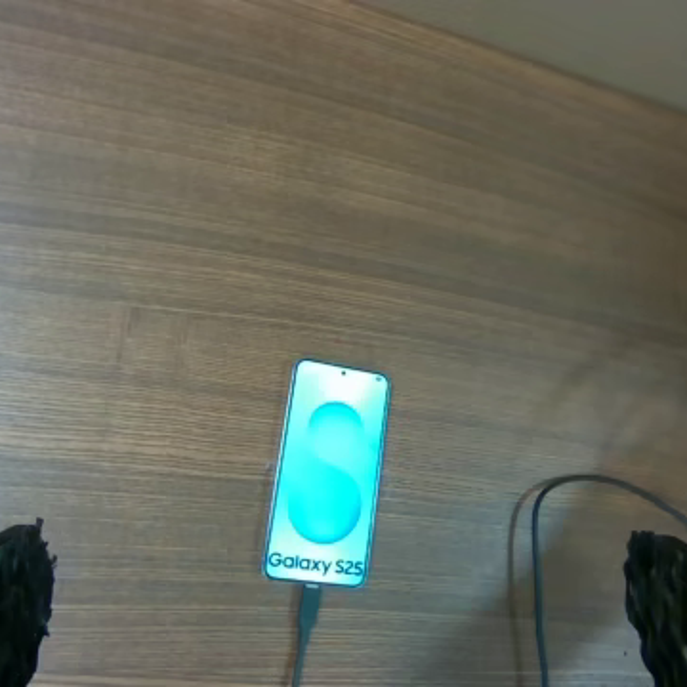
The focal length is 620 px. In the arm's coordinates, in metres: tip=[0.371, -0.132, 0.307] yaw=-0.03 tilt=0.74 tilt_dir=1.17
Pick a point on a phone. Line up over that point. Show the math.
Phone: pixel (331, 460)
Spot straight below the gripper: (189, 505)
Error right in the image ≈ 0.092 m
Error up in the image ≈ 0.030 m
Image right, in the arm's axes = (cos(yaw), sin(yaw)) = (cos(-0.03), sin(-0.03)) = (1.000, -0.030)
Image up, in the arm's axes = (-sin(yaw), cos(yaw)) = (0.030, 1.000)
Move = error right × image right + error up × image up = 0.092 × (1.000, -0.030) + 0.030 × (0.030, 1.000) = (0.093, 0.027) m
New position = tip + move = (0.371, -0.132) + (0.093, 0.027) = (0.464, -0.105) m
Length of the move = √(0.093² + 0.027²) = 0.097 m
Already lined up (within 0.02 m)? 0.097 ≥ 0.02, so no
